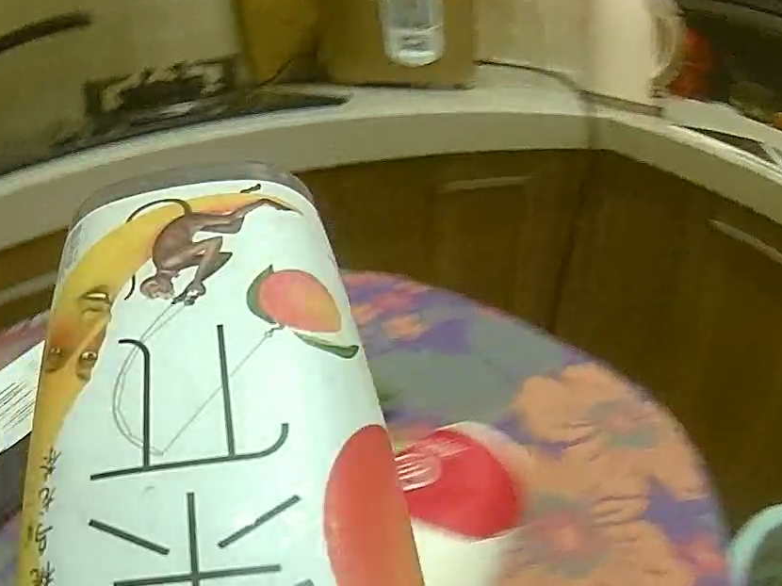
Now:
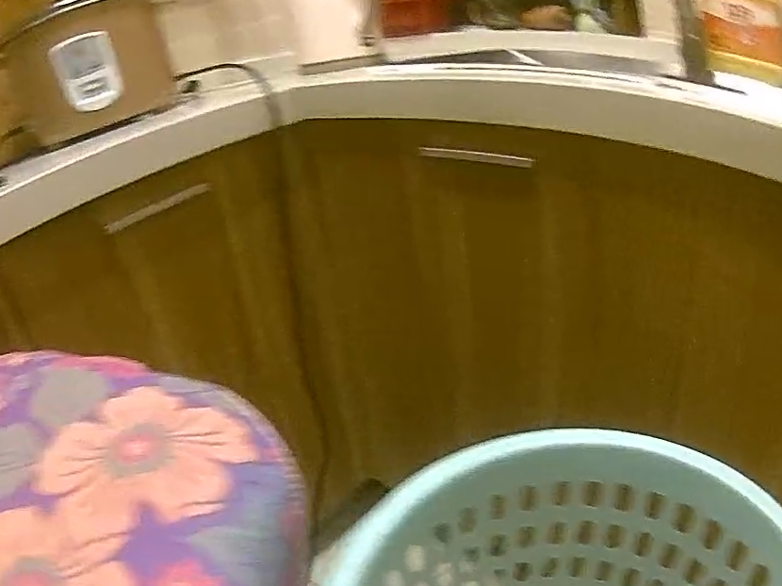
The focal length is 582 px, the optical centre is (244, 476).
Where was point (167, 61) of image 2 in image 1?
[472, 42]
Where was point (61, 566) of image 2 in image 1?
[595, 512]
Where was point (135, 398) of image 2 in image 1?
[592, 373]
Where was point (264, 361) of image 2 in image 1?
hidden
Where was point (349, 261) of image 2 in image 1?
[602, 289]
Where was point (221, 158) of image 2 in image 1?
[540, 159]
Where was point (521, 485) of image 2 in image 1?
out of view
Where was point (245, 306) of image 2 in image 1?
[513, 300]
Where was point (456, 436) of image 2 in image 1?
hidden
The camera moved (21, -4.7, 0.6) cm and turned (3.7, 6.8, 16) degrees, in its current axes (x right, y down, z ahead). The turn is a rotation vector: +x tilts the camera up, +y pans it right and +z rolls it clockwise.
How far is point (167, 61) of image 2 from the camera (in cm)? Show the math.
Same point in image 1: (472, 42)
Lens distortion: too large to triangulate
Depth ≈ 74.8 cm
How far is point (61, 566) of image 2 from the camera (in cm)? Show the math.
Same point in image 1: (595, 512)
Lens distortion: too large to triangulate
Depth ≈ 23.9 cm
